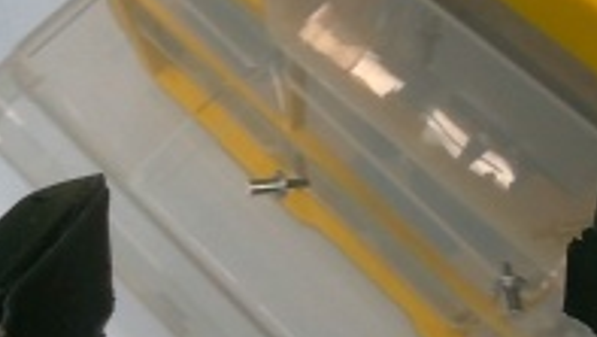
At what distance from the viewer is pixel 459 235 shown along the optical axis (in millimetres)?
211

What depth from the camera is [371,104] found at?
194mm

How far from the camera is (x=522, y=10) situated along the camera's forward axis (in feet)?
0.39

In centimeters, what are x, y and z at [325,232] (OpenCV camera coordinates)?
(1.6, 3.8, 39.1)

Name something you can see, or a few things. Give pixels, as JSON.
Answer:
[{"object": "clear plastic drawer", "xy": [277, 274]}]

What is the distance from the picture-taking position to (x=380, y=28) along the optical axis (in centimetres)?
15.7

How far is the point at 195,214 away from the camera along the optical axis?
42.2cm

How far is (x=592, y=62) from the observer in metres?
0.12

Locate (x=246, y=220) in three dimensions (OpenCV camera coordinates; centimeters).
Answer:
(-3.3, 3.3, 42.0)

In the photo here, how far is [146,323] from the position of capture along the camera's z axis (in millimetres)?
399

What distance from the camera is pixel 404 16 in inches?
5.66
